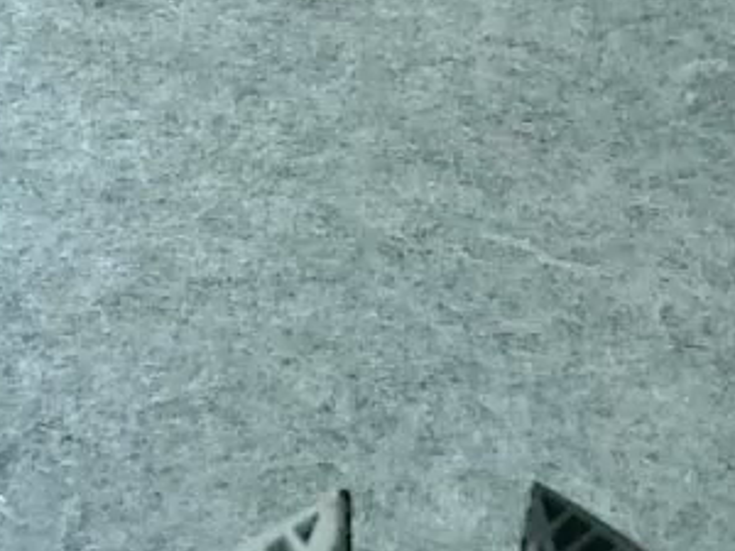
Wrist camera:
Operator: From the camera's point of view, is the grey carpet at column 427, row 116 more than 580 millimeters away? Yes or no?
Robot: No
Operator: How far into the scene is the spot at pixel column 363, row 547, counting from the camera?
Robot: I'd estimate 196 millimeters.
Operator: How far is the spot at pixel column 307, row 388 away from the grey carpet at column 427, row 116?
Robot: Close to 68 millimeters.
Operator: Tell me which of the spot at pixel column 15, row 415 and the spot at pixel column 62, row 47 sits nearer to the lens.
Robot: That's the spot at pixel column 15, row 415.
Operator: What's the camera's distance to the spot at pixel column 594, row 263?
Robot: 220 millimeters.
Operator: Let me know the depth of the spot at pixel column 535, row 437.
Robot: Depth: 203 millimeters.
Operator: Tell me the distance from the viewpoint to the spot at pixel column 307, row 388.
Robot: I'd estimate 213 millimeters.
